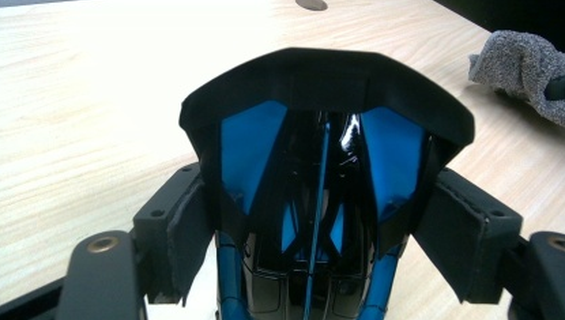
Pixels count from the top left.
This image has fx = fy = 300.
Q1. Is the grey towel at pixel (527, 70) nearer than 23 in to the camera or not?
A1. Yes.

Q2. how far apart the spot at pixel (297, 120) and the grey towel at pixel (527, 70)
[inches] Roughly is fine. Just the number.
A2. 14

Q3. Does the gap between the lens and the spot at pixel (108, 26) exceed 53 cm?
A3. No.

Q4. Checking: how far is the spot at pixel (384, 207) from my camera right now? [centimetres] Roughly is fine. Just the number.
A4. 8

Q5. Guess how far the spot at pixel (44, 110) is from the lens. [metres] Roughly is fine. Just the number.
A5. 0.23

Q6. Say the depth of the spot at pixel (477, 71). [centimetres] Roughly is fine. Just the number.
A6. 33

